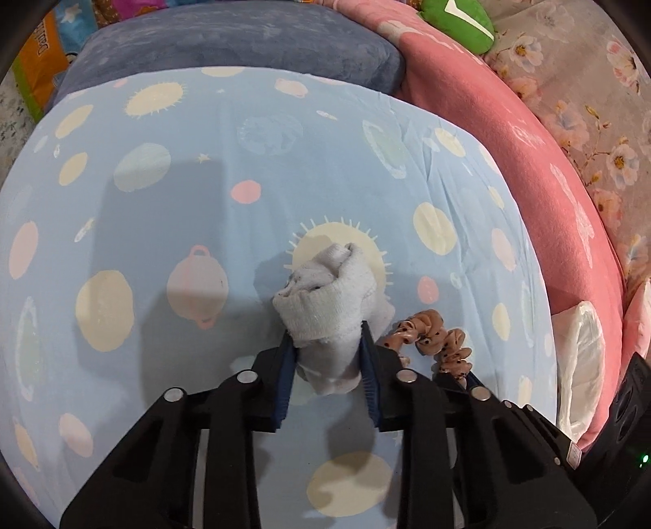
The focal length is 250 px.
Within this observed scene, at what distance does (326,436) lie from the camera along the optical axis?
0.112 m

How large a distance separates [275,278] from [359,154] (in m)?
0.124

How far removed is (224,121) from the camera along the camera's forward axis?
165 millimetres

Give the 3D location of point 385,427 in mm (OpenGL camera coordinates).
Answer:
(18, -50, -64)

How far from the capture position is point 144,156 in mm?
135

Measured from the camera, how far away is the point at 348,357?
0.100 m

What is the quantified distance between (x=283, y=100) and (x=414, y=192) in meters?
0.145

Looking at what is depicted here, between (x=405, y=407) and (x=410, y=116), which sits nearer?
(x=405, y=407)

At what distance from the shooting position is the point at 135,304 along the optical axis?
10.6 centimetres

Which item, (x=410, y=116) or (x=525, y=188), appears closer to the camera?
(x=410, y=116)

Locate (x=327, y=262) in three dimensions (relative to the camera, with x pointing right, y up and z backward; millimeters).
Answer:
(1, 1, -112)

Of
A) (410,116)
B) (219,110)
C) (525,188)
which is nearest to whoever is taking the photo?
(219,110)

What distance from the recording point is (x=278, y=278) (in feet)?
0.442

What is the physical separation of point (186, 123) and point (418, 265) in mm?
212

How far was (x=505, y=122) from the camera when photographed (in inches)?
12.42

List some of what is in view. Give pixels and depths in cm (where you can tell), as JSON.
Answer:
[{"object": "light blue planet-print sheet", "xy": [284, 171], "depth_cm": 16.2}, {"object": "green pillow", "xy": [455, 20]}, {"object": "balled white sock", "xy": [325, 296], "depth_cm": 9.5}, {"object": "grey-blue cushion", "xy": [228, 44]}, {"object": "white plastic bin liner", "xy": [582, 358]}]

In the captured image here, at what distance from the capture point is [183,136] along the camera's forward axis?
0.150 m

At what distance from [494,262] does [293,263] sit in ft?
0.632
